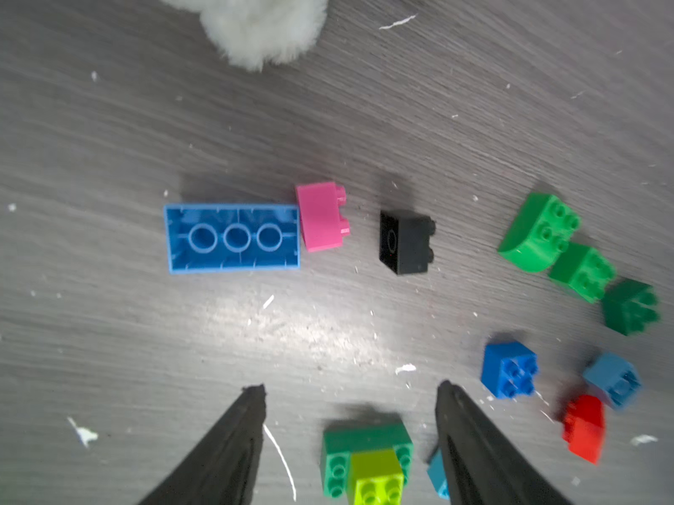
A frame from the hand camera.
whats closer to the camera the spot at pixel [368, 26] or the spot at pixel [663, 282]
the spot at pixel [368, 26]

The long blue brick at [233, 238] is how far from the camera (cm)? Spell it out.
fifteen centimetres

I'm trying to figure out if the spot at pixel [465, 474] or the spot at pixel [504, 135] is closer to the camera. Which?
the spot at pixel [465, 474]

From this vantage point, how far off is the spot at pixel [159, 402] (cm)? Spell it out.
eighteen centimetres

How far is it from the long blue brick at [233, 238] over to the spot at pixel [504, 135] (cm)? Spell it out.
eighteen centimetres

Estimate how far from the lens the spot at pixel [653, 97] is. [cm] Spell it out.
twenty centimetres

Depth estimate for the spot at pixel [249, 369], please. [cm] Spell it out.
nineteen centimetres

